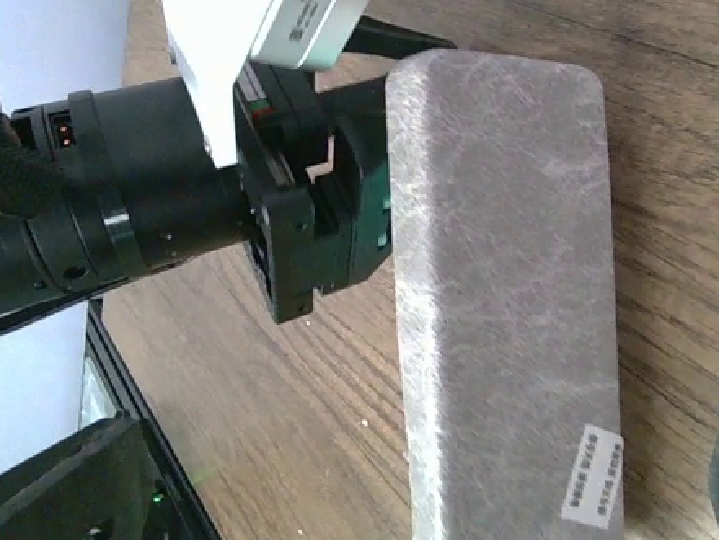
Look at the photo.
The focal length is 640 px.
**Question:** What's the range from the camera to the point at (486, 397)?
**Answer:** 6.2 inches

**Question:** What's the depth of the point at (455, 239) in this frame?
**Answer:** 5.9 inches

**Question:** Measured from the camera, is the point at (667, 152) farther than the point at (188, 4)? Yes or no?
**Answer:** yes

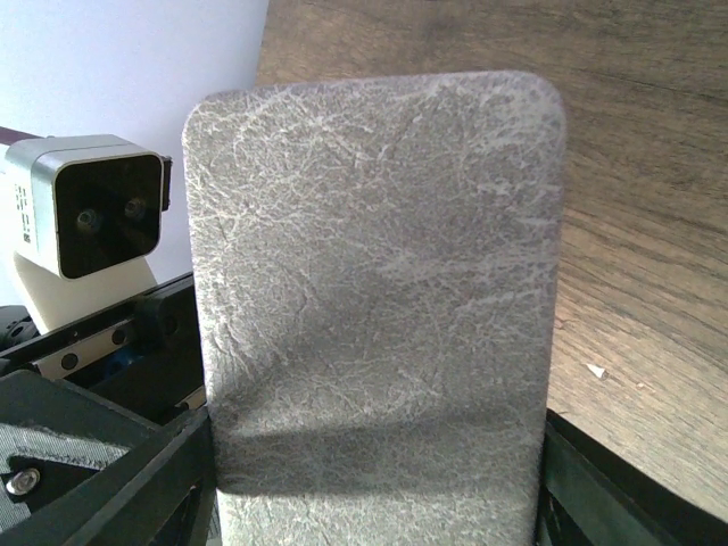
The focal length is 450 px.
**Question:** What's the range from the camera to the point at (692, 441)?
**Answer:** 7.5 inches

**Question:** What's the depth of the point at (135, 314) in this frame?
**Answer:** 6.9 inches

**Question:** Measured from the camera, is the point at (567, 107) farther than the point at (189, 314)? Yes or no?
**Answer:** yes

